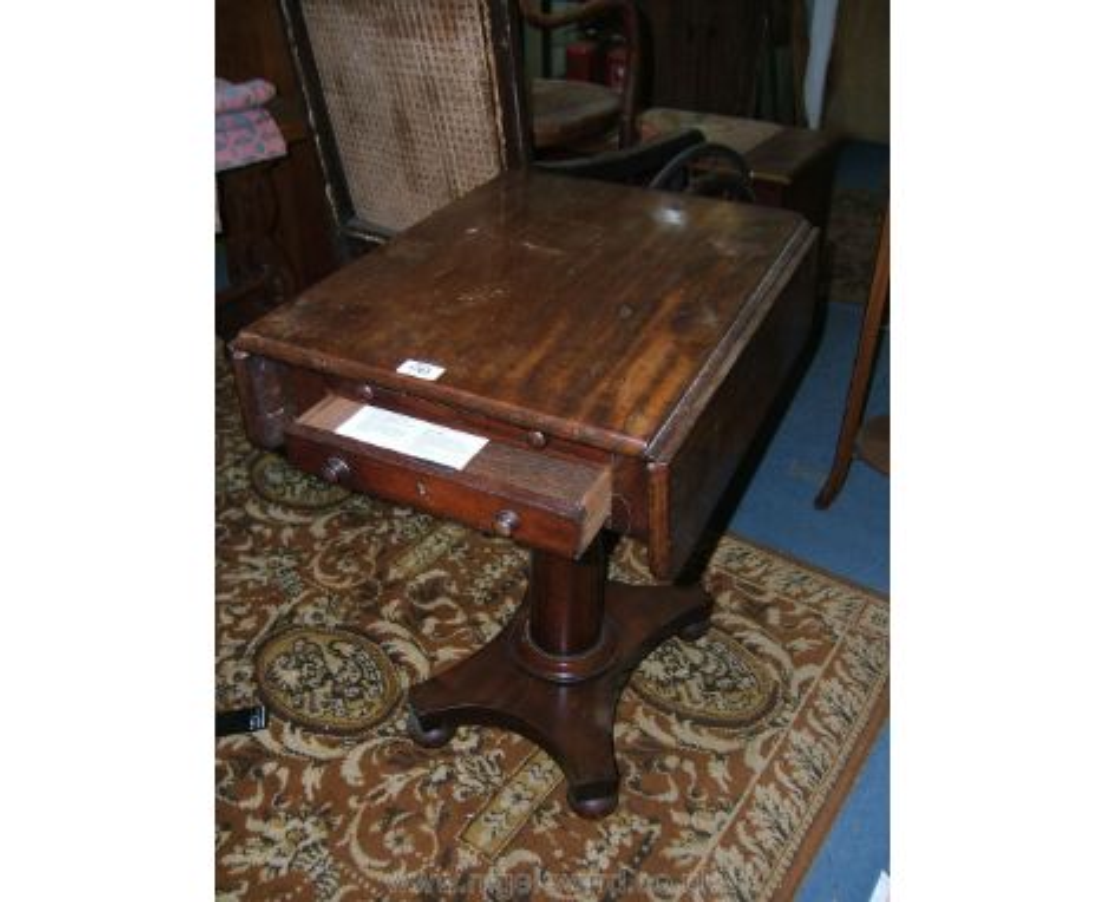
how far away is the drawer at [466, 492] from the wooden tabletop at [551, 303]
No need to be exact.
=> 30 cm
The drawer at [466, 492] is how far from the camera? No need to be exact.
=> 150 cm
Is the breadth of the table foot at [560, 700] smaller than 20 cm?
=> no
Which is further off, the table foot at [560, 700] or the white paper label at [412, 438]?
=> the table foot
